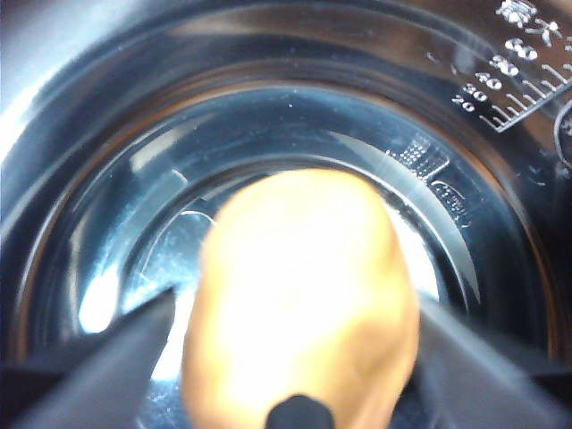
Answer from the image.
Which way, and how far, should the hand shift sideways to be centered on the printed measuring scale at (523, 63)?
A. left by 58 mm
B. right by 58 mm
B

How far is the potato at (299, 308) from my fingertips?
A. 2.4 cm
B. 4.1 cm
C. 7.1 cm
B

